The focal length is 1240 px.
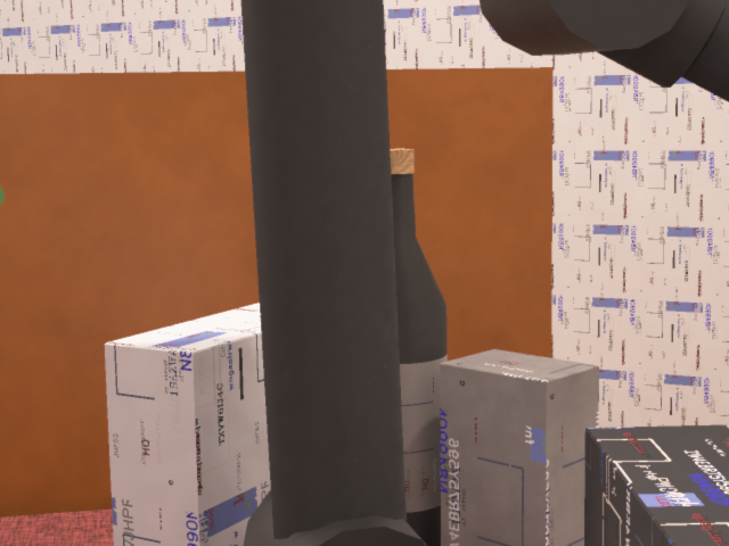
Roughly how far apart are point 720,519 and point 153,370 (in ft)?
1.120

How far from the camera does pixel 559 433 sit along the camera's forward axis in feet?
2.713

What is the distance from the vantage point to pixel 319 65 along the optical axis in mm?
542

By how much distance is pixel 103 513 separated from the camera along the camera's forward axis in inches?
40.53

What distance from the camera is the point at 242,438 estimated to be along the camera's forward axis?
690 mm

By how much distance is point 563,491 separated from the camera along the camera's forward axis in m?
0.836

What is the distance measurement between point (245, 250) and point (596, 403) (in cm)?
33.7

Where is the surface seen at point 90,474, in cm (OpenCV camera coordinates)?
(-23.1, 17.0, 104.4)

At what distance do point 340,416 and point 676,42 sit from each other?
0.258 m

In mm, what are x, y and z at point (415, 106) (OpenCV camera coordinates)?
(43, -141, 1050)

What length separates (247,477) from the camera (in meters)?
0.697

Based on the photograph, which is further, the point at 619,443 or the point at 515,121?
the point at 515,121

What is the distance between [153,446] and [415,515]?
28.8cm

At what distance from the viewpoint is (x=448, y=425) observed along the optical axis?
873mm

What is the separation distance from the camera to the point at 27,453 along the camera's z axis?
1033 millimetres

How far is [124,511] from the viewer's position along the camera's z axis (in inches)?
27.02

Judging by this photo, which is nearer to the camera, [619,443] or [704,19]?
[619,443]

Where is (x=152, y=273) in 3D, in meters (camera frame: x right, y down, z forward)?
(-0.177, 0.000, 1.030)

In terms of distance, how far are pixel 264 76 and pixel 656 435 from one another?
23.0 cm

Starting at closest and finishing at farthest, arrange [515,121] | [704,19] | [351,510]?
[351,510], [704,19], [515,121]

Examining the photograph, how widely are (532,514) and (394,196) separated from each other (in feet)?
0.797

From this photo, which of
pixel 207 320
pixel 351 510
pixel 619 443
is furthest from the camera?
pixel 207 320
